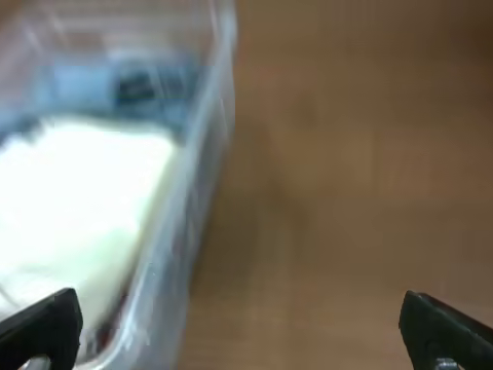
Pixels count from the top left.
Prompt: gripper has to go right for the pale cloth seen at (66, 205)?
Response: No

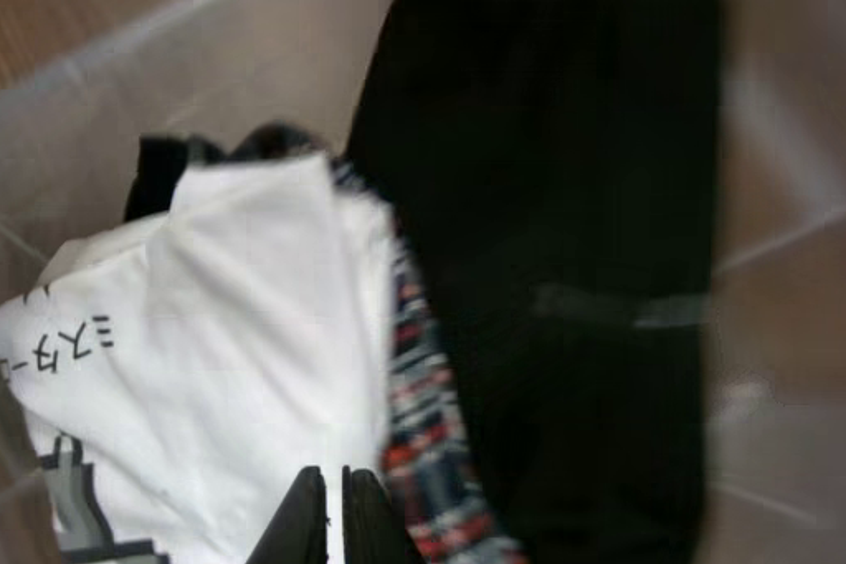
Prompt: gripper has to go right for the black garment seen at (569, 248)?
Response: Yes

